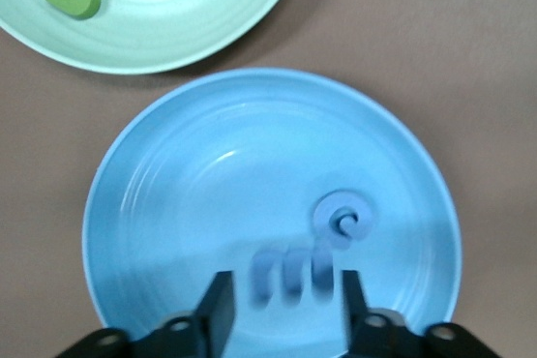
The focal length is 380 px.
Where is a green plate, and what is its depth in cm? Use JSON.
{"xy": [170, 12], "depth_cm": 20.5}
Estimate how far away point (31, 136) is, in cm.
22.4
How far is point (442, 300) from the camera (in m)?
0.190
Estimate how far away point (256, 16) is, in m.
0.185
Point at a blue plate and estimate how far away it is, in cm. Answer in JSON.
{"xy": [218, 179], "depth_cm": 21.5}
